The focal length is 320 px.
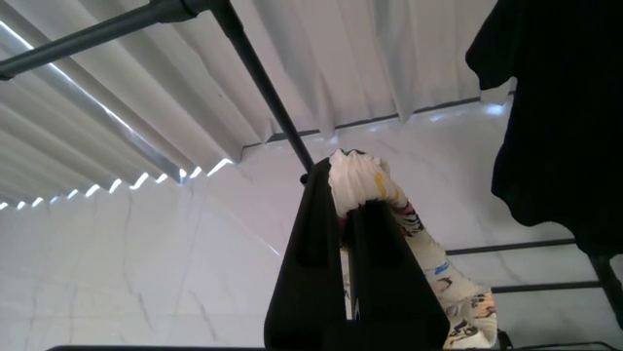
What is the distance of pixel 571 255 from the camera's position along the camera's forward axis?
3.337ft

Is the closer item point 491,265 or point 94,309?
point 491,265

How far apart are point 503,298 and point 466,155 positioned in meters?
0.583

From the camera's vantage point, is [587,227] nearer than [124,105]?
Yes

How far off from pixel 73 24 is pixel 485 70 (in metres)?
1.331

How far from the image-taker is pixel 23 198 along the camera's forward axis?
2189 millimetres

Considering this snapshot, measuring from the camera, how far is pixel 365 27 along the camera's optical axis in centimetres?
118.9

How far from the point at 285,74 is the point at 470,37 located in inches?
29.84

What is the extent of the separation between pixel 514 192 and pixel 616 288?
1.713 ft

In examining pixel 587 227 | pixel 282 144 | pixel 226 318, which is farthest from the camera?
pixel 282 144

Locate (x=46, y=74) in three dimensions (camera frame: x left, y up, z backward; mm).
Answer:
(1078, 420, -1276)

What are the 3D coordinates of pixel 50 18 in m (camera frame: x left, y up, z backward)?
(0.906, 0.556, -1.089)

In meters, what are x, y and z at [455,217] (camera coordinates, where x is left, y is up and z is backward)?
(-0.563, -0.158, -1.212)

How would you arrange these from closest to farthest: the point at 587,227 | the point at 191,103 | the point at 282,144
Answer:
1. the point at 587,227
2. the point at 191,103
3. the point at 282,144

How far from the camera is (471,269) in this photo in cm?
109.5

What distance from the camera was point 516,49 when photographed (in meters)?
0.471

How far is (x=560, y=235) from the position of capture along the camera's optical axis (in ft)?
3.467

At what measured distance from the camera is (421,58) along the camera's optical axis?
1329 millimetres

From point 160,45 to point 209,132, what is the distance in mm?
456

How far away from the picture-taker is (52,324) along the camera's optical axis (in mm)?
1610

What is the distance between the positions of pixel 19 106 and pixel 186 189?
33.40 inches

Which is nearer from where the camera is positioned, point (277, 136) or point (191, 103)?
point (191, 103)

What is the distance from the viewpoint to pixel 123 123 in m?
1.574
